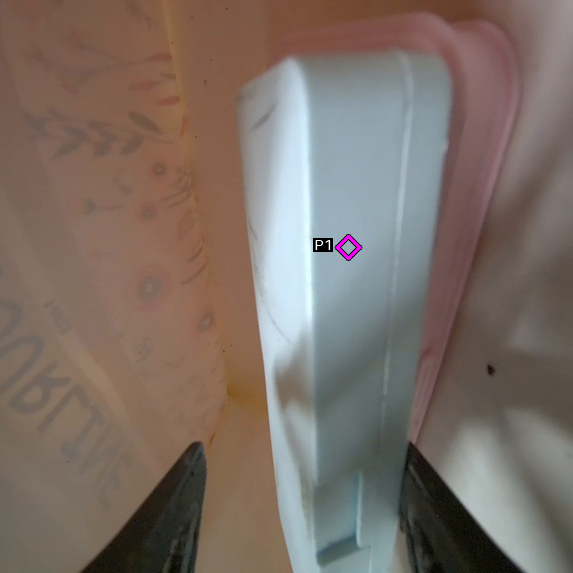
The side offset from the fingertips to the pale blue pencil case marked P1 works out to 0.9 centimetres right.
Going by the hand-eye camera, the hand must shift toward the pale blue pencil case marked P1 up.
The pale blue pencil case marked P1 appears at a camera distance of 5.7 centimetres.
